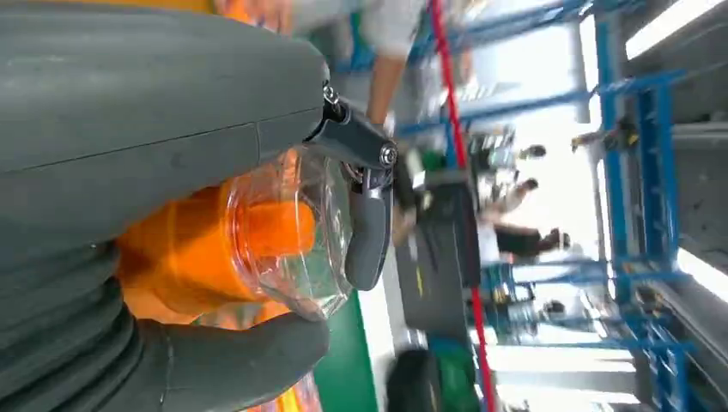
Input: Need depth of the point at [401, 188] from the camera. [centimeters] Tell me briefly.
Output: The z-distance from the camera to the point at [401, 188] is 76.0cm.
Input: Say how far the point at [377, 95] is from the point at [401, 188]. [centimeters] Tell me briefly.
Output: Measured point to point, the point at [377, 95] and the point at [401, 188] are 33.9cm apart.
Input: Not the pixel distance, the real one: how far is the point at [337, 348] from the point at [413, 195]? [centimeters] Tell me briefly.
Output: Going straight from the point at [337, 348] to the point at [413, 195] covers 33.9cm.
